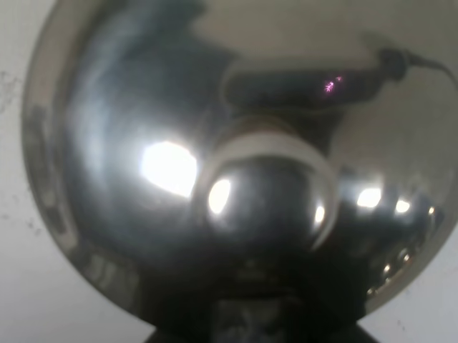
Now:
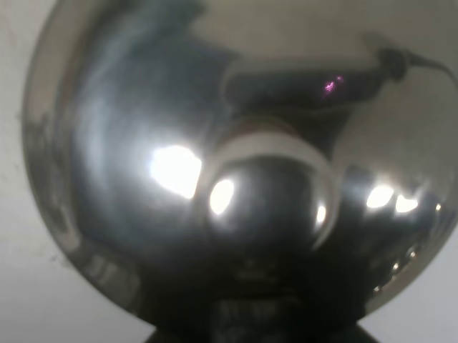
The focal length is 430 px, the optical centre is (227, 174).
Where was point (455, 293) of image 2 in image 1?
out of view
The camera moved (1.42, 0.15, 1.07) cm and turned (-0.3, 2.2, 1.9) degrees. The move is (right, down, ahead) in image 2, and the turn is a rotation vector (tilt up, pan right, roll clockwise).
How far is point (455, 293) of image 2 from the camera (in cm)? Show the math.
In image 1: out of view, so can't triangulate
Estimated depth ≈ 18.9 cm
